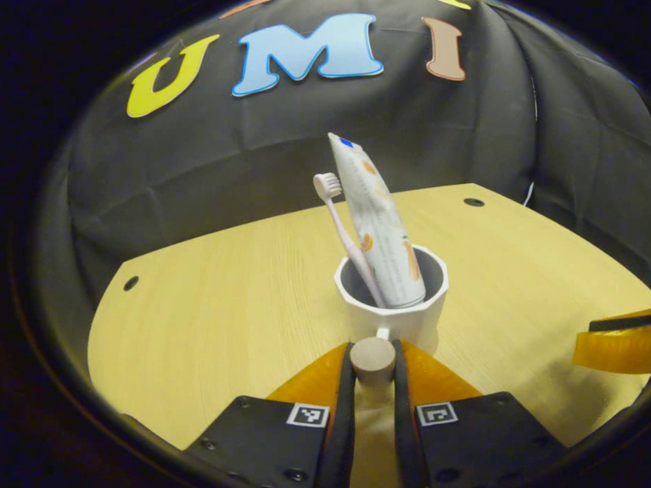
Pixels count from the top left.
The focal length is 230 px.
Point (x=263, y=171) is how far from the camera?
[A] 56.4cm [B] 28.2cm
[A] 56.4cm
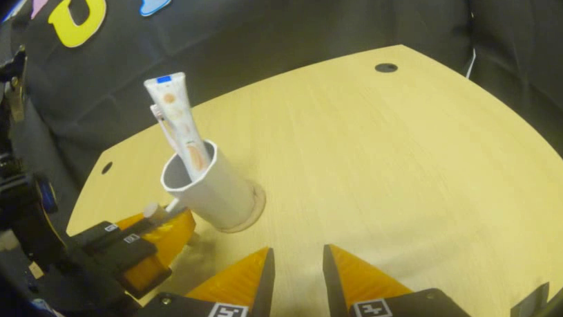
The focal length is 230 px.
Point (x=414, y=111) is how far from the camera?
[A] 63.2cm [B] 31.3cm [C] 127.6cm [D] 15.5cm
[B] 31.3cm
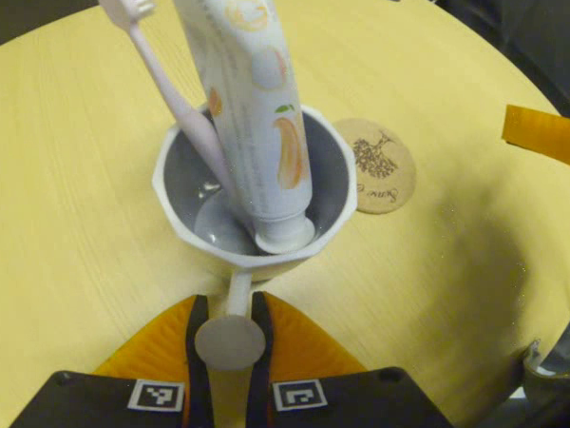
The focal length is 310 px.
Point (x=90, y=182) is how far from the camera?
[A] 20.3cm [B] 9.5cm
[A] 20.3cm
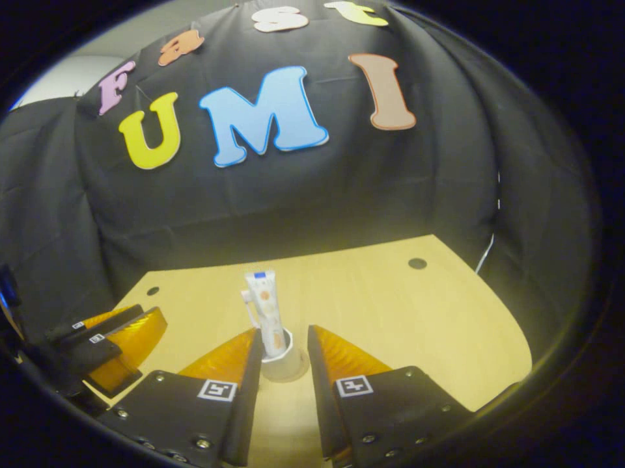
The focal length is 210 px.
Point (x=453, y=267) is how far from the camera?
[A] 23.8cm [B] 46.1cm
[B] 46.1cm
